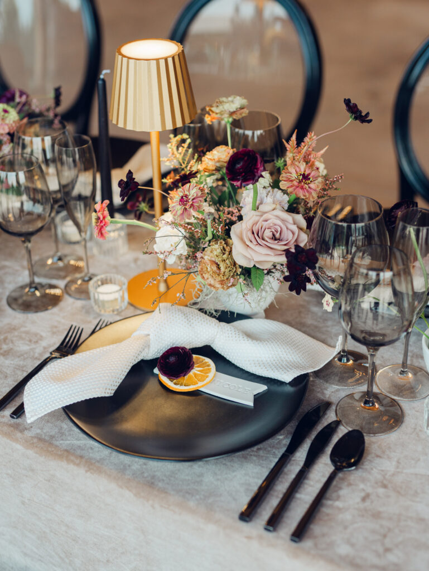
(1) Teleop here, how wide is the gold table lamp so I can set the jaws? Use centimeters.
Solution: about 10.5 centimeters
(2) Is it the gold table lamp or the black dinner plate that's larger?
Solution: the gold table lamp
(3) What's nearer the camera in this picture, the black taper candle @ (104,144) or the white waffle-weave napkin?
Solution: the white waffle-weave napkin
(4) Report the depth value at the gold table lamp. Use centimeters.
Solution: about 117.7 centimeters
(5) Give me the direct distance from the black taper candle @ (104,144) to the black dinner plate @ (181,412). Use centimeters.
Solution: about 46.5 centimeters
